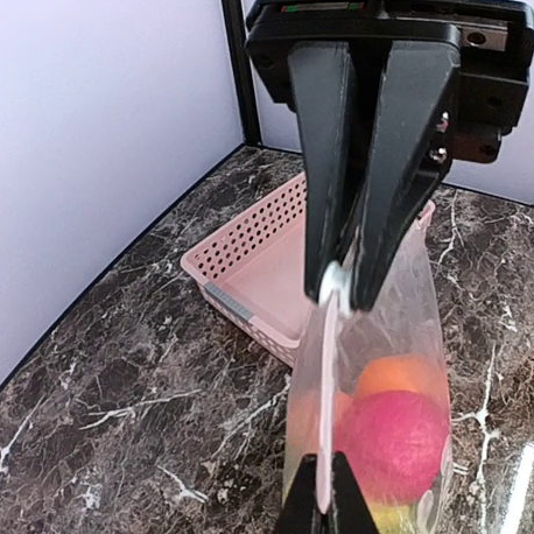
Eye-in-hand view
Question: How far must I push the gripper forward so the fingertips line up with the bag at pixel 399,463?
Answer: 83 millimetres

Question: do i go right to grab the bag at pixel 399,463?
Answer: Yes

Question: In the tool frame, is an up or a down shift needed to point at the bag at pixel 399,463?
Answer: Down

